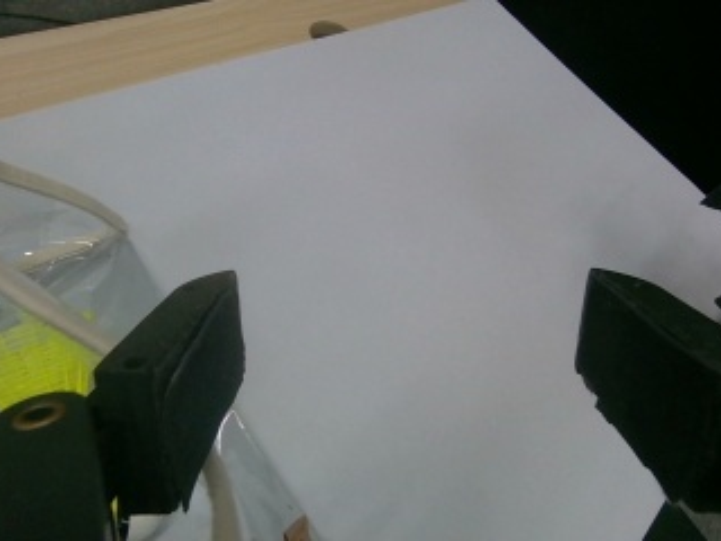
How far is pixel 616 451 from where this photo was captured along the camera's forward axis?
364 mm

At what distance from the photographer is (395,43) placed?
517 millimetres

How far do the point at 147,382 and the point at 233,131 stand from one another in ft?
1.199

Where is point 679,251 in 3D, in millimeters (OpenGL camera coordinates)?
(328, 20, -498)

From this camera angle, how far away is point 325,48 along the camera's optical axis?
1.573 feet

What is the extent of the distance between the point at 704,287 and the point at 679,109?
33.3cm

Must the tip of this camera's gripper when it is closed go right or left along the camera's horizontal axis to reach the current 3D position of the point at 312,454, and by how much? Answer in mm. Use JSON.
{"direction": "left", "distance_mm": 40}

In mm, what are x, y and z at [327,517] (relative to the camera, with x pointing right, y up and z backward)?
(-19, -143, -283)

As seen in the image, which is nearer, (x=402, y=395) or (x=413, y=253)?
(x=402, y=395)

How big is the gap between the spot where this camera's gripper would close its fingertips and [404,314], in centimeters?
25.3

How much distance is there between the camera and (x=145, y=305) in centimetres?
30.8

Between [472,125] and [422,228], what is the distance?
15.3 cm

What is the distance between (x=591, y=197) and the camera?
497 mm

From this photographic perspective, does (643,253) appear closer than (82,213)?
No

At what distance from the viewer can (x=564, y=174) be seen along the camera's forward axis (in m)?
0.501

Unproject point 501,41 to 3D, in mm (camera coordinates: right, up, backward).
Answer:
(169, 275, -584)

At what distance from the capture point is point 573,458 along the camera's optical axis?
35.0 centimetres

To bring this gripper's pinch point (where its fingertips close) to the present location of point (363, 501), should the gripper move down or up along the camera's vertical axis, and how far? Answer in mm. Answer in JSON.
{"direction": "down", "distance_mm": 131}

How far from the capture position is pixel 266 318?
33.0 cm

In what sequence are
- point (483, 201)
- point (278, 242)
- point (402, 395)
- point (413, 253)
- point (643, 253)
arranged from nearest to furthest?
1. point (402, 395)
2. point (278, 242)
3. point (413, 253)
4. point (483, 201)
5. point (643, 253)

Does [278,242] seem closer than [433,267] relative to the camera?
Yes

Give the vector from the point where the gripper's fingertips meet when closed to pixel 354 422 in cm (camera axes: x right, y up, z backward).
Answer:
(-1.4, -9.0, -20.1)

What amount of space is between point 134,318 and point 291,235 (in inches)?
4.87

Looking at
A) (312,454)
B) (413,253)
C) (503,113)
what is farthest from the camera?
(503,113)

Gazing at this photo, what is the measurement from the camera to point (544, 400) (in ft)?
1.202

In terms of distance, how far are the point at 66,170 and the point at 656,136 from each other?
0.736 meters

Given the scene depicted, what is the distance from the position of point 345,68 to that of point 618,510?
17.17 inches
